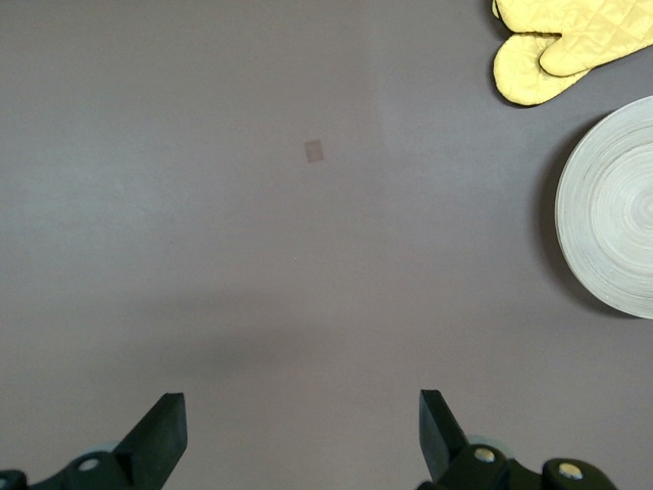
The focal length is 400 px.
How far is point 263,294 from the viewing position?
0.59 m

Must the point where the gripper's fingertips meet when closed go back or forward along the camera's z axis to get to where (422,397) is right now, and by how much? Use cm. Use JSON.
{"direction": "back", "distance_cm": 2.1}

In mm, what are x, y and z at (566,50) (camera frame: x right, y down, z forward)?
(313, -263, 518)

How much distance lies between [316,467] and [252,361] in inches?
7.66

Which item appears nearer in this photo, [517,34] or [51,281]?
[517,34]

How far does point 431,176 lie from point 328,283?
0.21 m

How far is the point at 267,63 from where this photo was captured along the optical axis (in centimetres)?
56.4

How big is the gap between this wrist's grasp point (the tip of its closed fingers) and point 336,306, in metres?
0.42

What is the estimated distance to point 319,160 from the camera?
1.875 feet

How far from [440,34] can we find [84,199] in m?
0.57

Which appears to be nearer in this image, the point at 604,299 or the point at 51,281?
the point at 604,299

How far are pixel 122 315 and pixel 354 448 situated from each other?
412 mm

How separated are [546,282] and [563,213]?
10.6cm

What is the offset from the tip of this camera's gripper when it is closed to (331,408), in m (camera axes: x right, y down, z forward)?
(0.012, 0.181, 0.439)

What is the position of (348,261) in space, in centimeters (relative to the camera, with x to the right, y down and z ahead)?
(2.7, 1.8, 58.2)

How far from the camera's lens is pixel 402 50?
0.55m

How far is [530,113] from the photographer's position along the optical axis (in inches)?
21.80

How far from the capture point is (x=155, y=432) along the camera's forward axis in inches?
4.90

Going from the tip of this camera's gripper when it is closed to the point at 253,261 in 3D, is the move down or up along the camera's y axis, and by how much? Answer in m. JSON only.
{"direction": "up", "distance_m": 0.044}

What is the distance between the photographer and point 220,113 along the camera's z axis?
573 millimetres

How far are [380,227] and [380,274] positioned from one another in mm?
69

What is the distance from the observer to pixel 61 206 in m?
0.60

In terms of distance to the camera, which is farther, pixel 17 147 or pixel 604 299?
pixel 17 147

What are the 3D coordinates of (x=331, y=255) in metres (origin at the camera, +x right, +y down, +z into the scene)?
(0.002, 0.009, 0.582)

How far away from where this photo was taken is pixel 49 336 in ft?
2.02
